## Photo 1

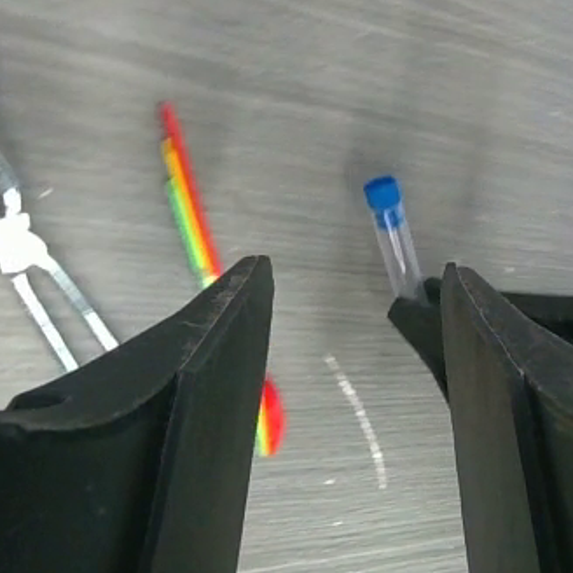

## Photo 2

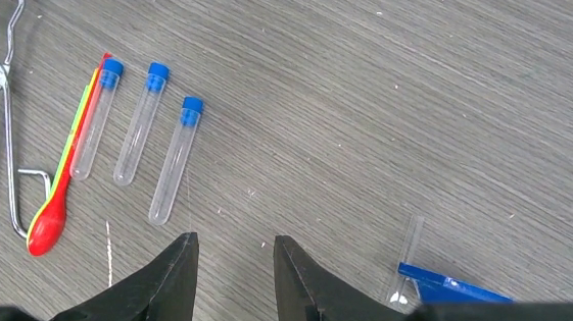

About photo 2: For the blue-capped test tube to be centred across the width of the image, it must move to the right.
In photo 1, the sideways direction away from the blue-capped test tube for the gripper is left.
